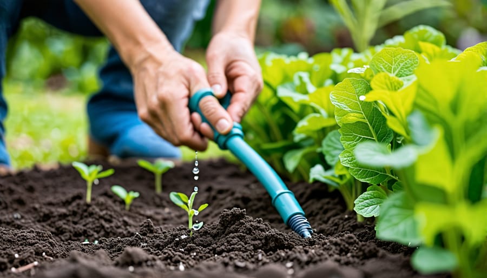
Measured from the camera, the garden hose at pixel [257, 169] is 42.8 in away.
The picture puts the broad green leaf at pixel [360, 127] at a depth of 36.4 in.
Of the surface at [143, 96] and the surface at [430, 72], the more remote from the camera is the surface at [143, 96].
